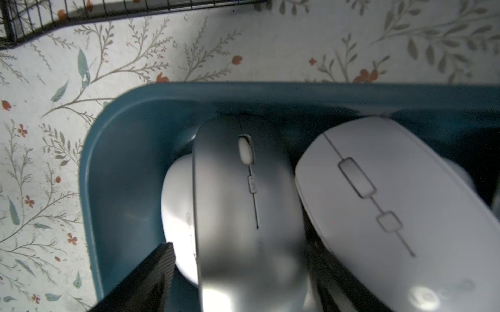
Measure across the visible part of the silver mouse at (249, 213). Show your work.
True size ≈ 5.4 cm
Edge pixels: (193, 217), (302, 211)
Size in the image = √((302 − 193)² + (217 − 211)²) = 109 px
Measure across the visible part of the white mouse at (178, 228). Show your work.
True size ≈ 7.8 cm
Edge pixels: (175, 160), (180, 272)
Size in the image = √((180 − 175)² + (272 − 160)²) = 112 px
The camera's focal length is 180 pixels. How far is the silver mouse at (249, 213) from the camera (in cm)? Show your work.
Distance = focal length × true size / size in the image = 180 × 5.4 / 109 = 8.9 cm
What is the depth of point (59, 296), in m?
0.22
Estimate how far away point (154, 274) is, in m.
0.08
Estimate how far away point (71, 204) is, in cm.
17.9
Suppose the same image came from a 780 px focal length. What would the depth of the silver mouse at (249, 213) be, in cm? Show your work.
Distance = focal length × true size / size in the image = 780 × 5.4 / 109 = 38.6 cm
